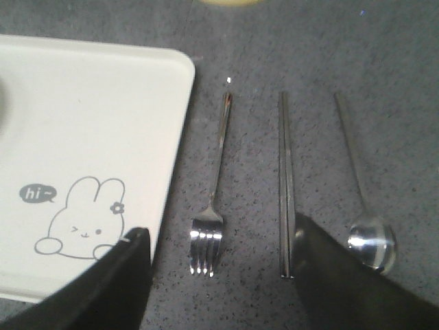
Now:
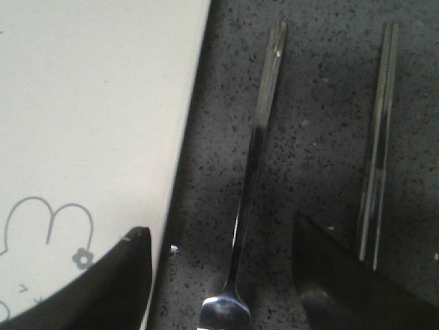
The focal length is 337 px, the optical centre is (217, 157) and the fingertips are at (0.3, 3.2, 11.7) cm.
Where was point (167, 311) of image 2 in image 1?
[170, 236]
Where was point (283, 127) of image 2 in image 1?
[234, 136]
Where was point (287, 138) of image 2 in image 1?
[237, 141]
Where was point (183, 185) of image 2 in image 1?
[180, 166]
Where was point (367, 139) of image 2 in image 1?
[278, 139]
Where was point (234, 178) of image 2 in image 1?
[209, 161]
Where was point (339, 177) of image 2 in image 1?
[267, 157]
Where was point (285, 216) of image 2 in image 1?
[240, 178]
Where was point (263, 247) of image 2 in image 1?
[228, 195]
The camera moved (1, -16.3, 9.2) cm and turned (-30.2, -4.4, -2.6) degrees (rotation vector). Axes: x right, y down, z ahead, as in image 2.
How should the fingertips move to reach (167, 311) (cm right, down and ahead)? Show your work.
Match in image 1: (170, 236)
Lens distortion: small
Without the rotation = (170, 236) rotated by (30.2, 4.4, 2.6) degrees = (197, 52)
Disparity in y = 52 - 311 = -259 px
Pixels from centre = 52 - 157 = -105 px
Depth = (focal length * move down - pixels from centre * move ahead) / disparity = (337 * (-16.3) - (-105) * 9.2) / (-259) = (-5493.1 - (-966)) / (-259) = -4527.1 / (-259) = 17.5 cm
Right of the camera = (x - centre x) * depth / focal length = (167 - 217) * 17.5 / 337 = -2.6 cm
Down from the camera = (y - centre y) * depth / focal length = (311 - 157) * 17.5 / 337 = 8.0 cm
From the fingertips = (right, down, depth) - fingertips = (-2.6, 8.0, 17.5) - (0.3, 3.2, 11.7) = (-2.9, 4.8, 5.8) cm
Between the fingers? no
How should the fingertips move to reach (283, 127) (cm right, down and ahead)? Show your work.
Match in image 1: (234, 136)
Lens distortion: small
Without the rotation = (234, 136) rotated by (30.2, 4.4, 2.6) degrees = (273, -68)
Disparity in y = -68 - 127 = -195 px
Pixels from centre = -68 - 157 = -225 px
Depth = (focal length * move down - pixels from centre * move ahead) / disparity = (337 * (-16.3) - (-225) * 9.2) / (-195) = (-5493.1 - (-2070)) / (-195) = -3423.1 / (-195) = 17.6 cm
Right of the camera = (x - centre x) * depth / focal length = (283 - 217) * 17.6 / 337 = 3.4 cm
Down from the camera = (y - centre y) * depth / focal length = (127 - 157) * 17.6 / 337 = -1.6 cm
From the fingertips = (right, down, depth) - fingertips = (3.4, -1.6, 17.6) - (0.3, 3.2, 11.7) = (3.1, -4.8, 5.9) cm
Between the fingers? no
